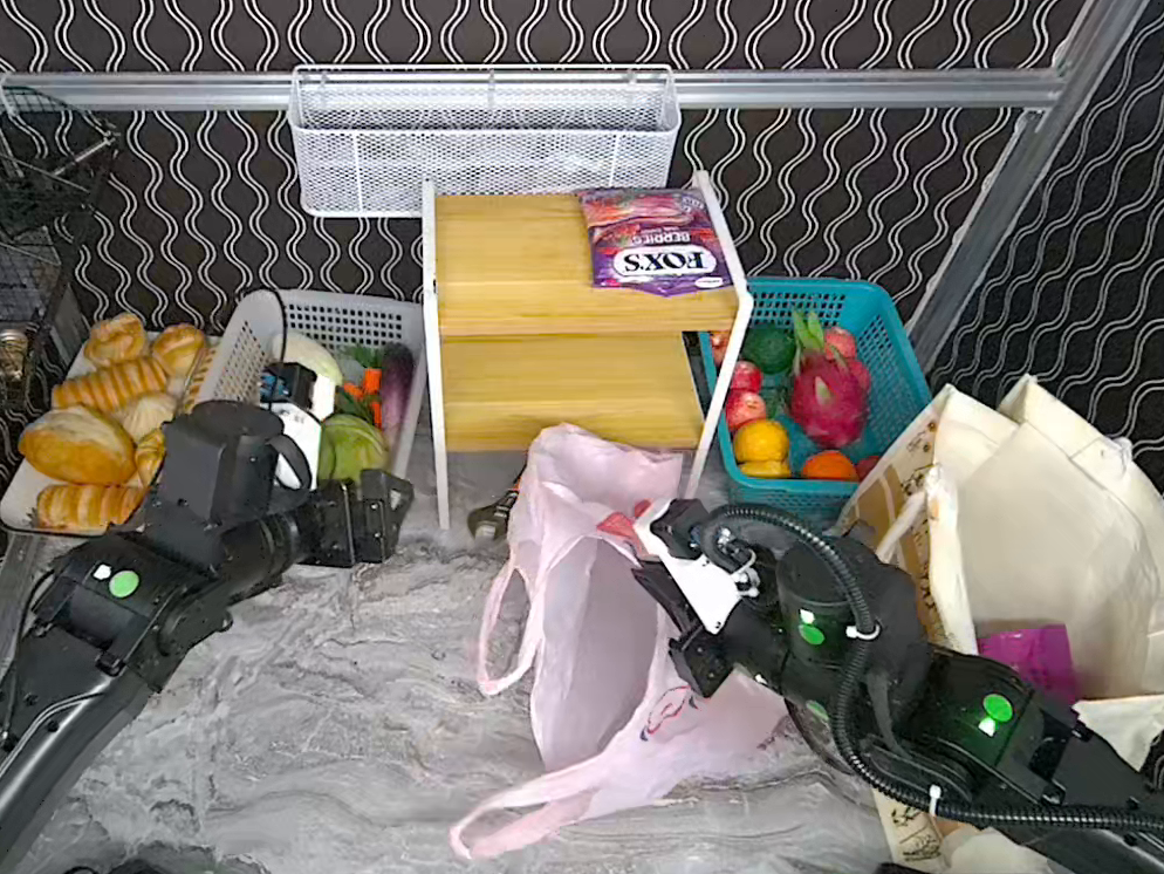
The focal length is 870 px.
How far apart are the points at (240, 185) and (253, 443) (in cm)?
65.8
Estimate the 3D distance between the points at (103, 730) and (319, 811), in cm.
43.6
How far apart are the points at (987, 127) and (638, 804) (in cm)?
85.6
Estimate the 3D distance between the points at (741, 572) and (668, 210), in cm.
42.3
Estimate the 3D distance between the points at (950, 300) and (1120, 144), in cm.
29.6
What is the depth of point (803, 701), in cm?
54.4
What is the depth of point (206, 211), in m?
1.099
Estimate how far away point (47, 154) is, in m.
1.030
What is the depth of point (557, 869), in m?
0.813
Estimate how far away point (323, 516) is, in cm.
62.2
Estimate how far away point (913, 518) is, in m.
0.762
